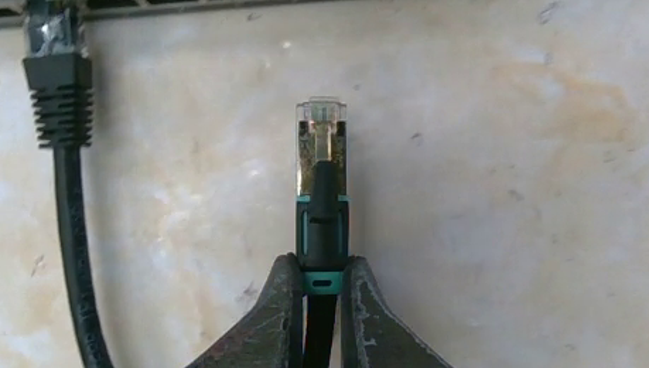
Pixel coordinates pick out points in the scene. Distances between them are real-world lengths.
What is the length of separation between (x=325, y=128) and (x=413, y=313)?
0.176 ft

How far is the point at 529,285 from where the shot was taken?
153mm

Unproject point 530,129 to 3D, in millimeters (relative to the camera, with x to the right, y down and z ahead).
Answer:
(53, -14, 154)

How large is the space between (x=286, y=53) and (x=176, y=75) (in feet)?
0.095

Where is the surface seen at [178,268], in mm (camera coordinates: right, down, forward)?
(-37, 22, 158)

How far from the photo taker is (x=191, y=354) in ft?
0.516

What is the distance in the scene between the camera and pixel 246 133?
0.518 ft

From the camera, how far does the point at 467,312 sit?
0.154 metres

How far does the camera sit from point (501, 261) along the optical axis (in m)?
0.154

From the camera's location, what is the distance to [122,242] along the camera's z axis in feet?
0.521

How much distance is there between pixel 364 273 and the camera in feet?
0.422

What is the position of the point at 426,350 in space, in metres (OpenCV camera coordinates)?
(0.015, 0.025, 0.090)

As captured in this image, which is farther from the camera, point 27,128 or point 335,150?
point 27,128

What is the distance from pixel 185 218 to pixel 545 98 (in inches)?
3.81

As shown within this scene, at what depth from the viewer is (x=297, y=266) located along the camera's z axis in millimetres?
133

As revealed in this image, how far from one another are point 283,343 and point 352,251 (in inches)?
2.56

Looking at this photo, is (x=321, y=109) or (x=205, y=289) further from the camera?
(x=205, y=289)

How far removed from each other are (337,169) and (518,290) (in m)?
0.058

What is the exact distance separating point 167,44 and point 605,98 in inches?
4.46

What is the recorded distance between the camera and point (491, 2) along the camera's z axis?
0.155 metres
